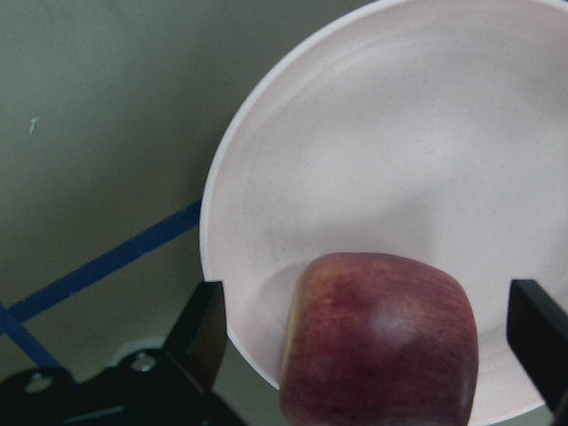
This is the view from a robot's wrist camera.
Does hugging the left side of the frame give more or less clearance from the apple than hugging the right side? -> More
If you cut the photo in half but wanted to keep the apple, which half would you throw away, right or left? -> Left
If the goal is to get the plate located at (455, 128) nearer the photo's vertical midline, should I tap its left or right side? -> Right
